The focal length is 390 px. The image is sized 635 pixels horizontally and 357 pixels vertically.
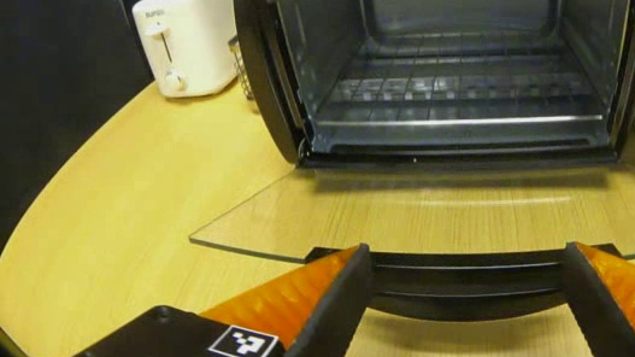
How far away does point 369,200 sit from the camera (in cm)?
31.1

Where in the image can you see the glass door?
(458, 217)

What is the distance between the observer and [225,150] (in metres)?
0.415

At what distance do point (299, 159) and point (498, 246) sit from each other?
0.576 ft

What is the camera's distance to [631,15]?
0.498 ft

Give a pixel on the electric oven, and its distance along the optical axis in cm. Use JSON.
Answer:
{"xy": [482, 54], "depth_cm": 35.2}

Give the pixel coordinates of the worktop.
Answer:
(122, 205)

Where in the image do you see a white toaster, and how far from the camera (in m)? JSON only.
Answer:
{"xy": [189, 27], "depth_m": 0.444}

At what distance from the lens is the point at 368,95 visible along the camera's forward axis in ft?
1.129

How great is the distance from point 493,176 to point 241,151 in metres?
0.253

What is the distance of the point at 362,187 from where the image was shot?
12.78 inches

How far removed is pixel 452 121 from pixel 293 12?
0.524 feet

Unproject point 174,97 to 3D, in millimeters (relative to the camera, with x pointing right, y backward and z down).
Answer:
(-219, -533, -115)

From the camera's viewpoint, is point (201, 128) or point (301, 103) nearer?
point (301, 103)

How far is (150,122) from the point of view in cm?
50.8

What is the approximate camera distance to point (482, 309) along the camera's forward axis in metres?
0.148

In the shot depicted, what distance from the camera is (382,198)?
0.309 meters

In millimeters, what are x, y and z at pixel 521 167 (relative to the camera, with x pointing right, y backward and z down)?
(152, -262, -6)

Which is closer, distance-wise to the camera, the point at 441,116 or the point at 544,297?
the point at 544,297

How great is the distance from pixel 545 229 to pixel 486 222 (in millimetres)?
44

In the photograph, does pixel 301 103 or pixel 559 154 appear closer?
pixel 559 154
